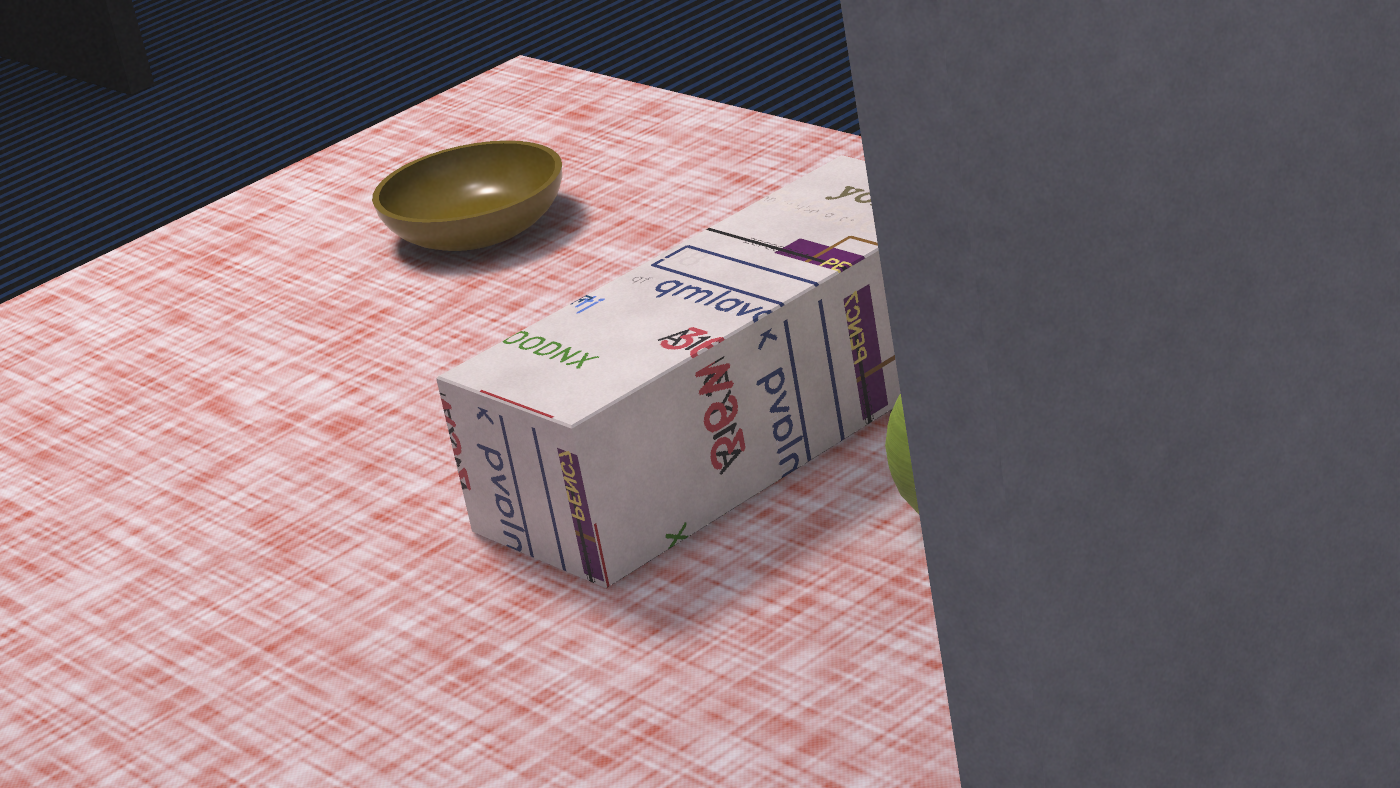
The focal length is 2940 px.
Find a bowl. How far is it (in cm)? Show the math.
Location: (469, 194)
Edges: (381, 219), (561, 174)
Apparent span = sqrt((561 - 381)^2 + (219 - 174)^2) = 186 px
Physical span ≈ 7.9 cm
Distance = focal length * physical span / apparent span = 2940 * 7.9 / 186 = 124.9 cm
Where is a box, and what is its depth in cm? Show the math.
Location: (680, 383)
Edges: (628, 273), (750, 496)
Apparent span = sqrt((750 - 628)^2 + (496 - 273)^2) = 254 px
Physical span ≈ 9.4 cm
Distance = focal length * physical span / apparent span = 2940 * 9.4 / 254 = 108.8 cm
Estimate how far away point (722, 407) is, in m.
1.010
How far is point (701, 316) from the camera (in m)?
1.020
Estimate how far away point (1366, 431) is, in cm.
52.3
